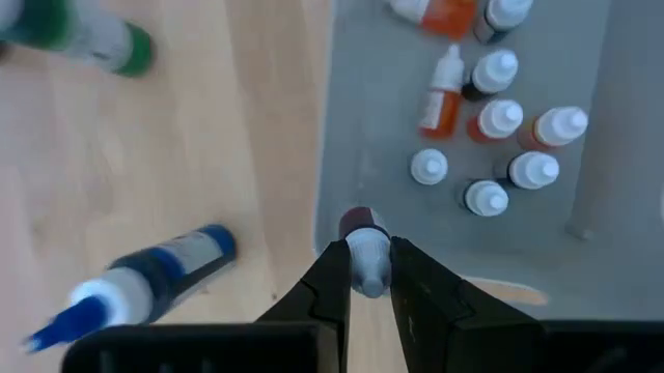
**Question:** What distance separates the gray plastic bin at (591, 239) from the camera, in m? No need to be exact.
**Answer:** 0.19 metres

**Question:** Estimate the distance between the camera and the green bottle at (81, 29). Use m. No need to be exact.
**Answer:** 0.17 metres

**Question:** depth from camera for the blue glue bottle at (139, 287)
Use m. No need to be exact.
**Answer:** 0.15 metres

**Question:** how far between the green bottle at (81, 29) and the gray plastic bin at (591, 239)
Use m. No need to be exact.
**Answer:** 0.30 metres

